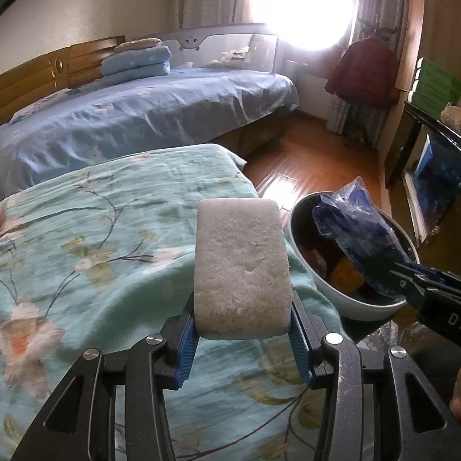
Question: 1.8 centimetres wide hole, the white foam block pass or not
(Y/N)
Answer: N.

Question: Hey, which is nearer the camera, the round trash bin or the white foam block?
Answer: The white foam block.

